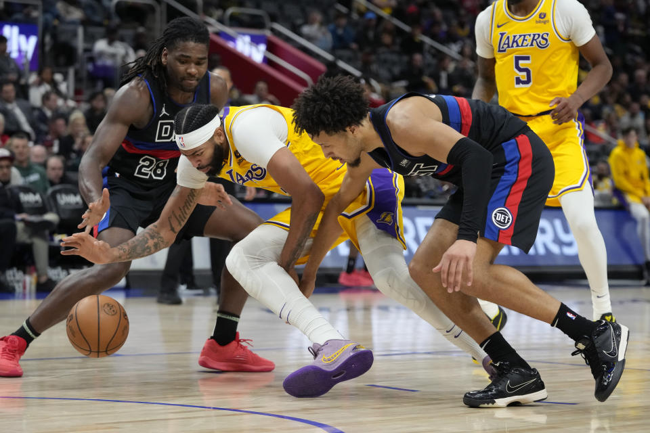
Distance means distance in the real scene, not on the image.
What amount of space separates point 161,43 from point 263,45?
42.6ft

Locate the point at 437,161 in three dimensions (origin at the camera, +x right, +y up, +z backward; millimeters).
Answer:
(474, 232, -3623)

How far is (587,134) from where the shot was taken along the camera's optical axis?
17.2 meters

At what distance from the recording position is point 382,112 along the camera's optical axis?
3.52 metres

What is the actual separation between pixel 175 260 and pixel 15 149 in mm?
2871

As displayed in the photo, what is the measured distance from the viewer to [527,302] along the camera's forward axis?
141 inches

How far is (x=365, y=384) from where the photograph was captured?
13.8 feet

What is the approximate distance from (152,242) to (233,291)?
1.80 ft

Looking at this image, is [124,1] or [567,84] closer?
[567,84]

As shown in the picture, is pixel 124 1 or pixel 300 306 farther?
pixel 124 1

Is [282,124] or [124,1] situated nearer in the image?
[282,124]

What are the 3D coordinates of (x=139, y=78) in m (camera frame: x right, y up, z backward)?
(-1.06, 0.79, -4.92)

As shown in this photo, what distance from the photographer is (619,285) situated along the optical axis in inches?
456

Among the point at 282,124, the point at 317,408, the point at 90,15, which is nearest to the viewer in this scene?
the point at 317,408

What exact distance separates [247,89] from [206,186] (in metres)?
12.5

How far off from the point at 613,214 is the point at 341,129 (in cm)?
935

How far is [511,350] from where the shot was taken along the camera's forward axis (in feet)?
12.3

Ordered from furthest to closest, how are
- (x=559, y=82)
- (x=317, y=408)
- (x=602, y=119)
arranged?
(x=602, y=119)
(x=559, y=82)
(x=317, y=408)

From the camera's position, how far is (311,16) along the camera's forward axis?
59.2 ft

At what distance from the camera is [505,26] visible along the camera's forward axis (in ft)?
17.3

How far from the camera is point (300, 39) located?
17.4 metres

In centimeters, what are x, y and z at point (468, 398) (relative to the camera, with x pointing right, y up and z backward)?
(59, -76, -357)

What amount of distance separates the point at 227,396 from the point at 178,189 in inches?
45.3
